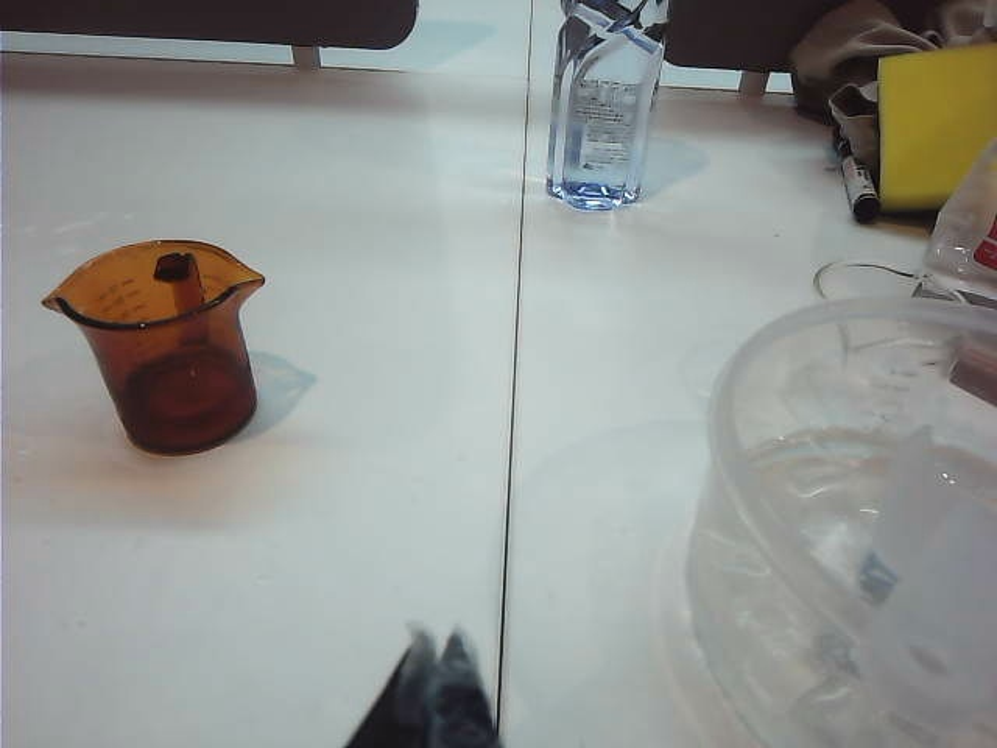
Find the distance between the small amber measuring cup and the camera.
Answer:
Roughly 0.27m
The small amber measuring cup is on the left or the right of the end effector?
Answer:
Left
